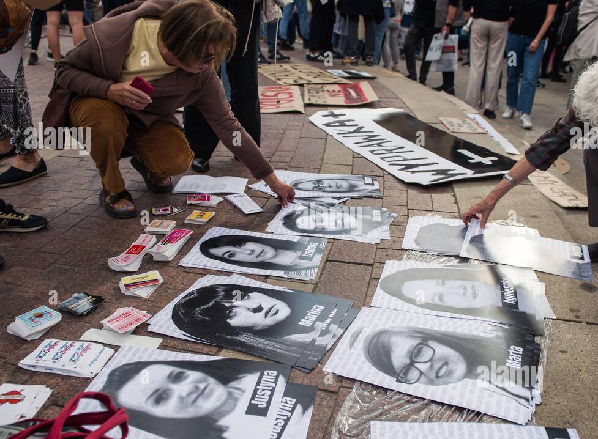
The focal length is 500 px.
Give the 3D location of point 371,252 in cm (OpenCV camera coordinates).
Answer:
(32, 14, 218)

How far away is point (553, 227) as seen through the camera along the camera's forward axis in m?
2.40

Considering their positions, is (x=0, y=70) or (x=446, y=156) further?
(x=446, y=156)

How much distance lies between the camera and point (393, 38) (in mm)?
7700

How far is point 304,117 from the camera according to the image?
4270 mm

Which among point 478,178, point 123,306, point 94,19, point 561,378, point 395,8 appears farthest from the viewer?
point 94,19

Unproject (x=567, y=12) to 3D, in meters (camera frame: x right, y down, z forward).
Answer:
(3.77, -2.90, 6.97)

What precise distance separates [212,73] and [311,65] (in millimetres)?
4460

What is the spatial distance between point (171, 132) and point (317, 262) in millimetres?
1118

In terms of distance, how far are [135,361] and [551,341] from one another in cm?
133

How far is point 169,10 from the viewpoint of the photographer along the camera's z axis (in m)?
2.26

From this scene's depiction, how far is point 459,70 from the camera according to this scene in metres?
8.81

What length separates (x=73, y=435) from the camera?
3.18 ft

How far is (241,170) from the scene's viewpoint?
3176 mm

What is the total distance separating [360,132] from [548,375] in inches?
105

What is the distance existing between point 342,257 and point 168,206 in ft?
3.31

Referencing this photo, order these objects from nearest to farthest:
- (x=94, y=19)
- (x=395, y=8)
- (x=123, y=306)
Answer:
(x=123, y=306), (x=395, y=8), (x=94, y=19)

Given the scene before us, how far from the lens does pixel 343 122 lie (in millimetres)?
4054

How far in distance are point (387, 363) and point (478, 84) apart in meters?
4.73

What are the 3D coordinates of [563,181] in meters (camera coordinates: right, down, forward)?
(1.84, -0.26, 3.40)

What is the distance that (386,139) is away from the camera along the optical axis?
3.68 meters

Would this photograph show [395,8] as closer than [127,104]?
No
